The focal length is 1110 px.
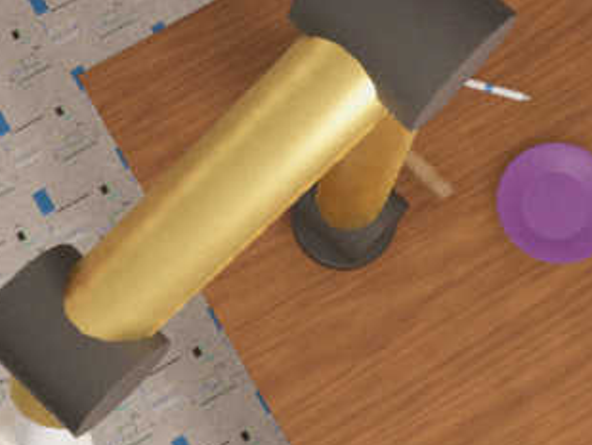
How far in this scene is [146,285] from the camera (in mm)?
791

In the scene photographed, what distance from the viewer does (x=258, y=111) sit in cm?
74.5

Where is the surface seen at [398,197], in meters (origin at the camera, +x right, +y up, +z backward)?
(0.120, 0.029, -1.305)

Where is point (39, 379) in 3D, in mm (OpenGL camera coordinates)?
(-190, -116, -818)

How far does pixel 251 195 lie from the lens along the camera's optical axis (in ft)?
2.486

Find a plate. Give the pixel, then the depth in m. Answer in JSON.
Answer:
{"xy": [558, 203], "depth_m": 1.431}

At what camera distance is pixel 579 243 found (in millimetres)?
1414

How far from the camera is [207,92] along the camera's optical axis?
1.456 m

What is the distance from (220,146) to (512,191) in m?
0.744

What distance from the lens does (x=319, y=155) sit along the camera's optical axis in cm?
74.9

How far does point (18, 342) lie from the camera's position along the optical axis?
2.677 ft

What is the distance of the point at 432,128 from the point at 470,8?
0.763 metres

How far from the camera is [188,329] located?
211.3 cm
